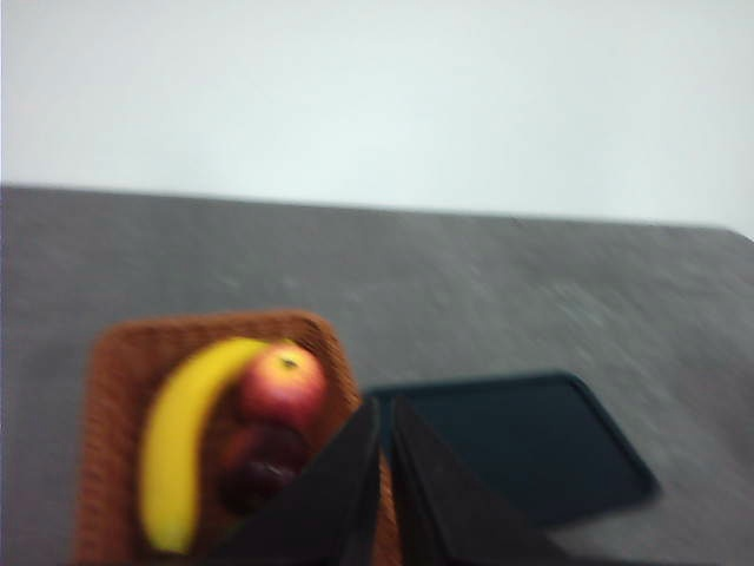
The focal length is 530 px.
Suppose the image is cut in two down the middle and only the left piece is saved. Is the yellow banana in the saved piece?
yes
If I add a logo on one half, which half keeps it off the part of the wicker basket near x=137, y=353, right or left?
right
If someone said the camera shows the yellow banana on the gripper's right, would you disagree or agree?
disagree
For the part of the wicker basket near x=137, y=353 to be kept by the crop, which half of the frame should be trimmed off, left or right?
right
